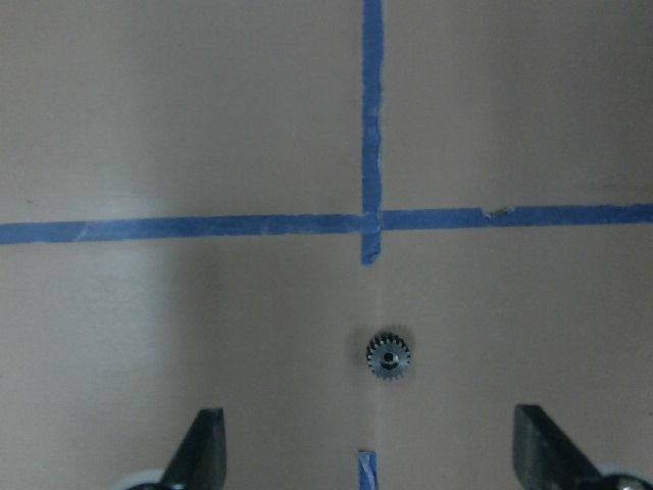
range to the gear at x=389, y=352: 22.4 centimetres
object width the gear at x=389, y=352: 2.1 centimetres
